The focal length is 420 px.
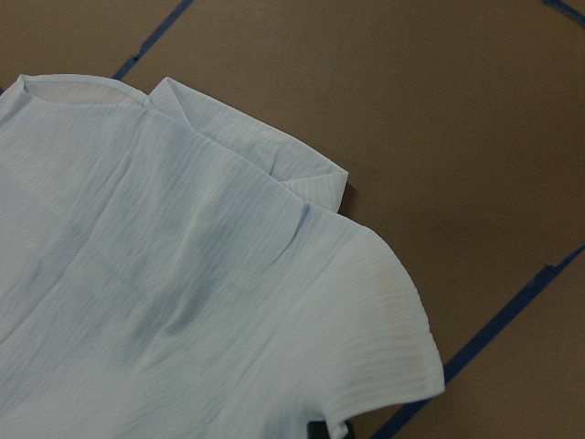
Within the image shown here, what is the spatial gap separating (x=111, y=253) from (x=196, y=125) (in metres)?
0.138

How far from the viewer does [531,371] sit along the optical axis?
0.970 feet

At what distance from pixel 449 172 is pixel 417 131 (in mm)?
42

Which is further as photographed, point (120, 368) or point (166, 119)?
point (166, 119)

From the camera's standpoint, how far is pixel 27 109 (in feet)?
1.406

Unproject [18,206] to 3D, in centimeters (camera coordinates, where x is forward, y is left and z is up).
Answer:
(41.1, 26.8, 1.2)

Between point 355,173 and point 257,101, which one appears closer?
point 355,173

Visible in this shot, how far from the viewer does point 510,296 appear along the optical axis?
307mm

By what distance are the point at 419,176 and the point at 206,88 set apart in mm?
208

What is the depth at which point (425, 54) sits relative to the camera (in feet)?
1.150

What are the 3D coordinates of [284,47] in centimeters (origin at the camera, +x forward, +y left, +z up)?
(38.1, 0.8, 15.4)

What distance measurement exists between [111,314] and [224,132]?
187mm

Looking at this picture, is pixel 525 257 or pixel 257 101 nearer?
pixel 525 257

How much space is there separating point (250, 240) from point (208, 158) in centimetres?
8.5

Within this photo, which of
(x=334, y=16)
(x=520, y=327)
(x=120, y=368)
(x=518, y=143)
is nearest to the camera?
(x=520, y=327)

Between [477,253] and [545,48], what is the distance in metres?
0.171

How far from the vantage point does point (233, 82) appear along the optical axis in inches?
15.20

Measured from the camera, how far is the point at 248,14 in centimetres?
39.5

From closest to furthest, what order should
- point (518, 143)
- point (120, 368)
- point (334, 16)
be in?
point (518, 143) → point (120, 368) → point (334, 16)

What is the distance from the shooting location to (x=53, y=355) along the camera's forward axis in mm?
373

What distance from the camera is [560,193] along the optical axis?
31.1 centimetres

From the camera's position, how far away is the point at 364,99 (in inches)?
14.01

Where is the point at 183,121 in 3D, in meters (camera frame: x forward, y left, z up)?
(0.388, 0.101, 0.089)
